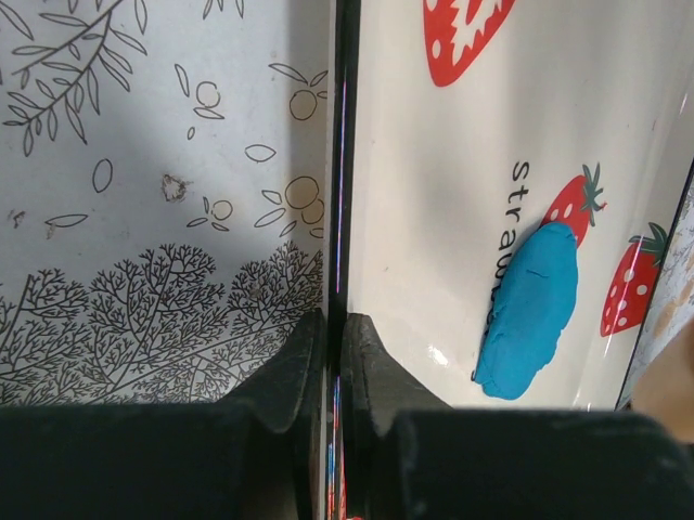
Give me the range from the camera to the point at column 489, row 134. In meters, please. It's 0.171 meters away.
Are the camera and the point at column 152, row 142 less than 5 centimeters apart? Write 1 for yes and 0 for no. 0
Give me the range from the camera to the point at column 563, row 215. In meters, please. Depth: 0.225 meters.
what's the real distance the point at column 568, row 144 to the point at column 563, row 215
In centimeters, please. Straight line: 3.5 centimeters.
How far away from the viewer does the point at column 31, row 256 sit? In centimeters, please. 9.9 centimeters, roughly.
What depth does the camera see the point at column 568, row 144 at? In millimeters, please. Depth: 207 millimeters.
